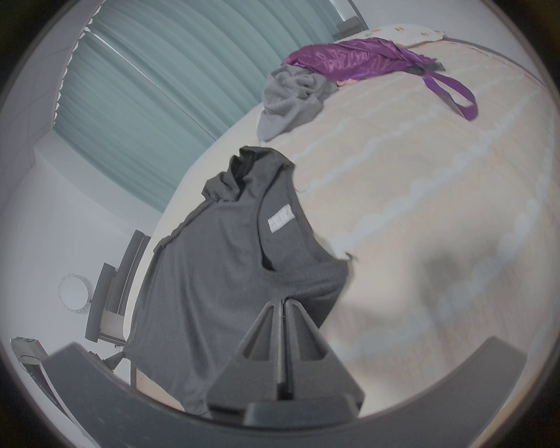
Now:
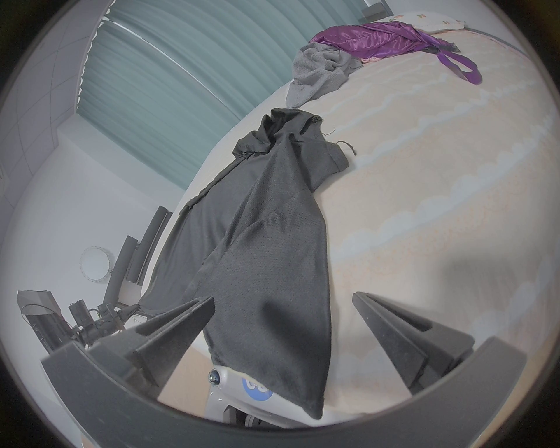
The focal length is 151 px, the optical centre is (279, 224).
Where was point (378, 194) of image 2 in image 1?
[357, 297]
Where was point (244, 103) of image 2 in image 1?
[218, 123]
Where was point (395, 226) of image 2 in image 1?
[371, 339]
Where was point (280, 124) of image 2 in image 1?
[249, 164]
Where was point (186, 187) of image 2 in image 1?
[161, 211]
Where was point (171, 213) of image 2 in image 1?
[147, 237]
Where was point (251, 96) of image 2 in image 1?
[225, 116]
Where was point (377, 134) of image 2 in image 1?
[360, 201]
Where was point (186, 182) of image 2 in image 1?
[162, 204]
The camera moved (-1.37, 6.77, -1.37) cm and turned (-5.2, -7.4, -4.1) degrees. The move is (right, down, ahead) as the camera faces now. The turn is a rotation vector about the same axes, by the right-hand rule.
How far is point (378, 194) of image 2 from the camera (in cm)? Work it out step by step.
Match in image 1: (357, 297)
Lens distortion: too large to triangulate
Estimated depth ≈ 10.1 cm
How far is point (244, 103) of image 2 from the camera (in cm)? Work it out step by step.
Match in image 1: (218, 123)
Lens distortion: too large to triangulate
Estimated depth ≈ 126.8 cm
